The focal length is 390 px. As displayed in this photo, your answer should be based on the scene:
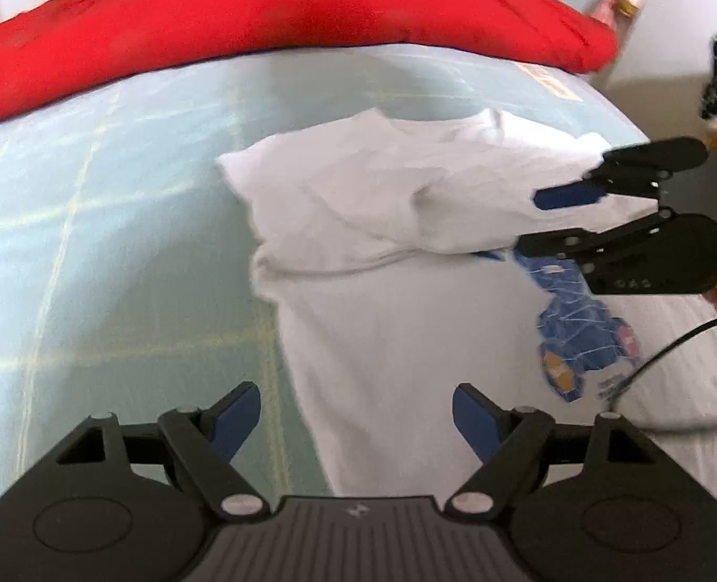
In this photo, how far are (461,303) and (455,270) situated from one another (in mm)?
27

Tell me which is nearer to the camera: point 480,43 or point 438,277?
point 438,277

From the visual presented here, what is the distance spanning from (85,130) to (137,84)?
10.8 centimetres

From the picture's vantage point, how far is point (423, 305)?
0.795ft

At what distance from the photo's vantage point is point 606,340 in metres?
0.25

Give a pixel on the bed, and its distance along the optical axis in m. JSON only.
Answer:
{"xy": [73, 258], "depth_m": 0.223}

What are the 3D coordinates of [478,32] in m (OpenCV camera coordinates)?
(0.206, -0.445, 0.543)

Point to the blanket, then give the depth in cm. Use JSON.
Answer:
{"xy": [257, 22], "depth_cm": 42.4}

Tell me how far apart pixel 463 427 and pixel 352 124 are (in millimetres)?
319

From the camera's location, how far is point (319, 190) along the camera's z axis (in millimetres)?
287

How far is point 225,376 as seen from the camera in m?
0.20

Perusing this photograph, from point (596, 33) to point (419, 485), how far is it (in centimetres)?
95.4

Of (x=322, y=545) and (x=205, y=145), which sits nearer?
(x=322, y=545)

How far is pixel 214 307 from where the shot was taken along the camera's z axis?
22.3cm

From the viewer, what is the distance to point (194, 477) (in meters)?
0.07

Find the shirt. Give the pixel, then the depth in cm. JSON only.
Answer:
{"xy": [388, 269], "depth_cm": 25.4}

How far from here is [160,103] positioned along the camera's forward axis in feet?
1.17

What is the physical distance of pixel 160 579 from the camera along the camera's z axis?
3.8 centimetres

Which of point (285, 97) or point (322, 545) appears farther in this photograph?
point (285, 97)

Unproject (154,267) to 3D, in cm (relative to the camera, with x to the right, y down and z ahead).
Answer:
(-13.3, -1.6, 23.2)
